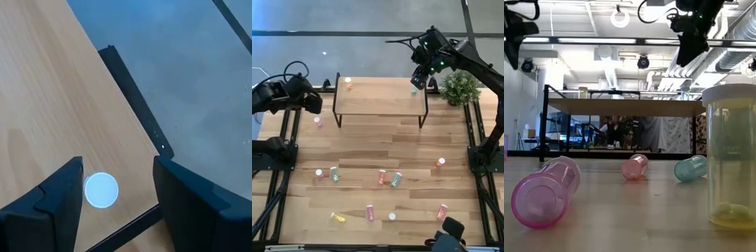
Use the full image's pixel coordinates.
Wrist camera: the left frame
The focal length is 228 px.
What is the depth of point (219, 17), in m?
1.49
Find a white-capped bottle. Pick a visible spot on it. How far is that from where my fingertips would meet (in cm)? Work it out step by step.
Where the fingertips would meet: at (123, 164), depth: about 10.9 cm
White-capped bottle: at (101, 189), depth: about 17.1 cm
Ahead = object depth - fingertip depth = 17.1 - 10.9 = 6.2 cm
Right of the fingertips: about -1.0 cm
Down from the fingertips: about 2.9 cm
Total distance = sqrt(ahead^2 + right^2 + down^2) = sqrt(6.2^2 + (-1.0)^2 + 2.9^2) = 6.9 cm
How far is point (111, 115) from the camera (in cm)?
24.8
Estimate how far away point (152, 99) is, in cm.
130.5
